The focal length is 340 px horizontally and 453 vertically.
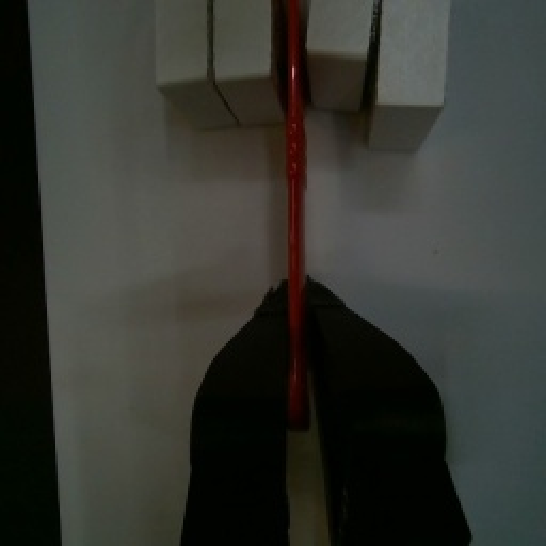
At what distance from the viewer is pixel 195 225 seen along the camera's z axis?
164mm

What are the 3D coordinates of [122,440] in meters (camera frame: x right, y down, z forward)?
(-0.077, 0.064, 0.168)

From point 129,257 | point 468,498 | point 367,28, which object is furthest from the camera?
point 129,257

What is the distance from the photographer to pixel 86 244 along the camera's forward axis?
6.86 inches

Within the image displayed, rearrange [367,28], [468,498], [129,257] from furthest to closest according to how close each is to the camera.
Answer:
[129,257]
[468,498]
[367,28]

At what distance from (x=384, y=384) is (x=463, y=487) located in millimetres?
97

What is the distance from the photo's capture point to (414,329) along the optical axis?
146mm

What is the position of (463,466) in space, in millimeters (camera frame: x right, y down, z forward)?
(81, 62, 141)

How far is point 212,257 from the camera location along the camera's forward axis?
16.2 cm

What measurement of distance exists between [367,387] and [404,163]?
97mm

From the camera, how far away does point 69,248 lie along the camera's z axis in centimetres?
17.6

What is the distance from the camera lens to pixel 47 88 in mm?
181

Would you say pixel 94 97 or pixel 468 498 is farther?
pixel 94 97

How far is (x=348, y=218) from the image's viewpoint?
15.2cm

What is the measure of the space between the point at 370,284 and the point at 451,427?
5.7 cm

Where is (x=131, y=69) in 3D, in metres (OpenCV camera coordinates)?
(-0.074, -0.078, 0.172)

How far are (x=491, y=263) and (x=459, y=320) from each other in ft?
0.074

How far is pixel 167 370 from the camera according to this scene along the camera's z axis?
6.48 inches

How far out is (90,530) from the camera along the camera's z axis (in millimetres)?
169

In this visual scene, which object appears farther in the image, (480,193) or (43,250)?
(43,250)

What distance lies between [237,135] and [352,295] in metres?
0.077

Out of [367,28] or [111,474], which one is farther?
[111,474]
